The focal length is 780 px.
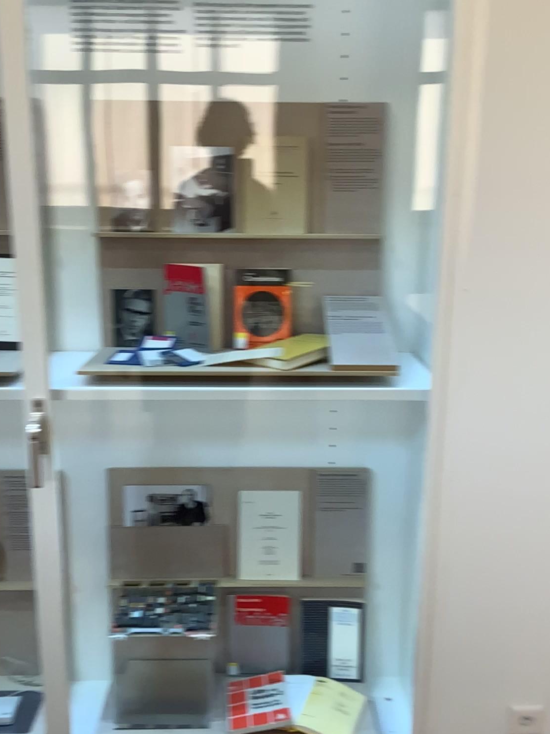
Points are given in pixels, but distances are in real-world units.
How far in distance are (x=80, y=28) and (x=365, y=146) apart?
0.73m

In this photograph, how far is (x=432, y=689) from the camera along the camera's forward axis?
6.14ft

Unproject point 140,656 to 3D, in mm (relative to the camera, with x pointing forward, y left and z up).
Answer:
(2270, 387, -831)

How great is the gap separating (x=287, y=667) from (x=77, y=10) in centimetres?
180

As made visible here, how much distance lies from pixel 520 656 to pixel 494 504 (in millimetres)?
395

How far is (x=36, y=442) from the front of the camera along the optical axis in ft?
5.51

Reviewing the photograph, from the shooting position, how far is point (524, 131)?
1.56 m

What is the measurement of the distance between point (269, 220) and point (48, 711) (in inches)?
50.9

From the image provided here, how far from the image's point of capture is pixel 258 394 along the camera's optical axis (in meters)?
1.93

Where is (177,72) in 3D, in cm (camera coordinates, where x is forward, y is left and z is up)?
(188, 24, 71)

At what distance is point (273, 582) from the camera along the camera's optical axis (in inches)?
85.1

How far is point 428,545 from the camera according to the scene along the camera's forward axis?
1.78 m

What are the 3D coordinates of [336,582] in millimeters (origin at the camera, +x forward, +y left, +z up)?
(2181, -169, -596)

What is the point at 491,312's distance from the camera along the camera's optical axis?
5.41 ft

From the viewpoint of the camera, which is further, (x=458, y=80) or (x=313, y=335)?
(x=313, y=335)

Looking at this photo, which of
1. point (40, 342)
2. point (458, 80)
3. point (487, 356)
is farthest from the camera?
point (40, 342)

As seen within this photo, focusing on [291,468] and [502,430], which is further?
[291,468]

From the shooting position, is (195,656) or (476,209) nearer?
(476,209)

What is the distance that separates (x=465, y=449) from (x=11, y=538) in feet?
4.07

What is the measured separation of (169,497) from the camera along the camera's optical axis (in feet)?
7.02

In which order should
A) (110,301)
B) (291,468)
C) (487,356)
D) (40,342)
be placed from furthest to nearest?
(291,468)
(110,301)
(40,342)
(487,356)

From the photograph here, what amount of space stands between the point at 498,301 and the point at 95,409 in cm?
108

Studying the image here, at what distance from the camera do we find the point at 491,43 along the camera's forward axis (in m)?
1.51
